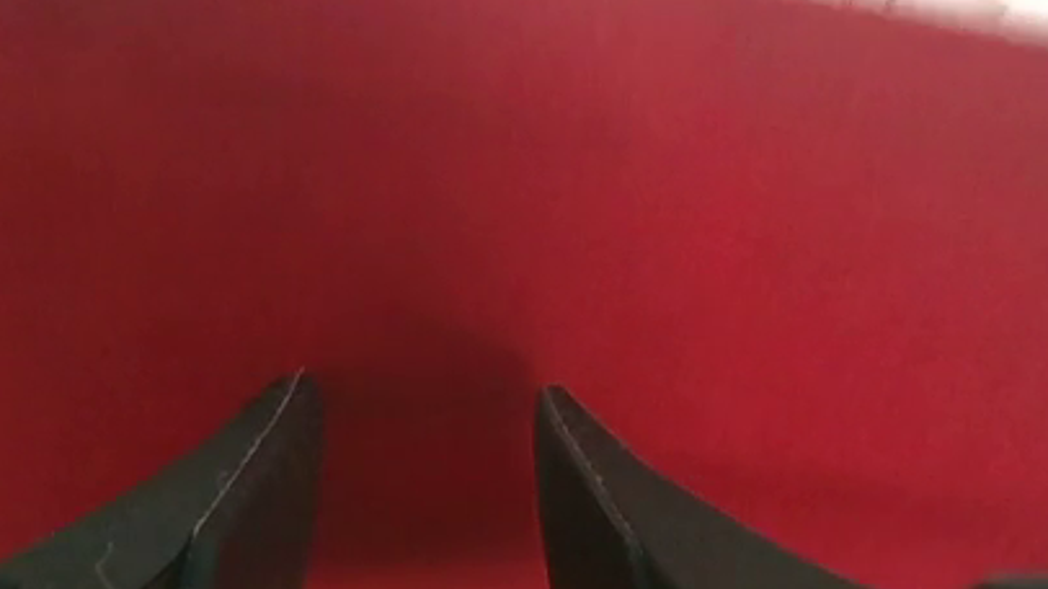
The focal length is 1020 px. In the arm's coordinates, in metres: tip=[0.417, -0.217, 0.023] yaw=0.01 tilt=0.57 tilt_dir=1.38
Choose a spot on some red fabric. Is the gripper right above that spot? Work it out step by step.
Red fabric: pixel (1, 176)
Going straight down, the gripper lands at: (413, 392)
Gap right in the image ≈ -0.057 m
Gap up in the image ≈ 0.034 m
Image right, in the arm's axes = (cos(yaw), sin(yaw)) = (cos(0.01), sin(0.01)) = (1.000, 0.010)
Image up, in the arm's axes = (-sin(yaw), cos(yaw)) = (-0.010, 1.000)
Move = gap right · image right + gap up · image up = -0.057 · (1.000, 0.010) + 0.034 · (-0.010, 1.000) = (-0.057, 0.033) m
Goal = tip + move = (0.417, -0.217) + (-0.057, 0.033) = (0.360, -0.184) m
Length of the move = √((-0.057)² + 0.033²) = 0.066 m
Lined up (within 0.02 m)? 0.066 ≥ 0.02, so no
